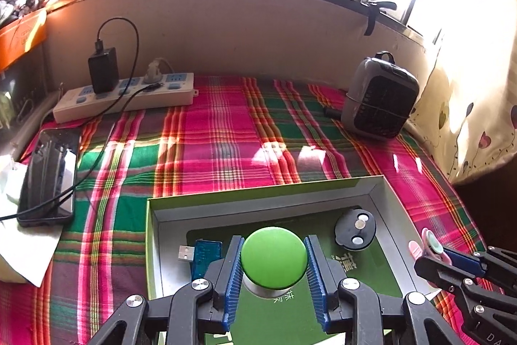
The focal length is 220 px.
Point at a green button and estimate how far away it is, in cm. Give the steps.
Pixel: (274, 255)
Edges: (240, 258), (307, 258)
Span in pixels = 307 − 240 = 67 px
Physical span ≈ 3.2 cm
Depth = focal length × physical span ÷ span in pixels = 220 × 3.2 ÷ 67 = 10.5 cm
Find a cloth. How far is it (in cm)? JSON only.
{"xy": [246, 131], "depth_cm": 29.2}
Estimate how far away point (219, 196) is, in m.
0.177
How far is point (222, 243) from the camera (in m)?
0.181
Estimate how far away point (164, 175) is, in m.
0.212
